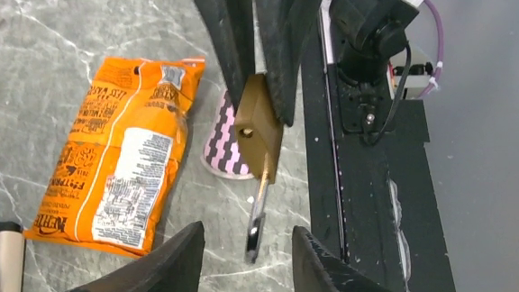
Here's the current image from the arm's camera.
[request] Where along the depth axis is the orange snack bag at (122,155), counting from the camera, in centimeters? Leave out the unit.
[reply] 43.4
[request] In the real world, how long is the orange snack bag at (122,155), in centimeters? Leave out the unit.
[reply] 25.6
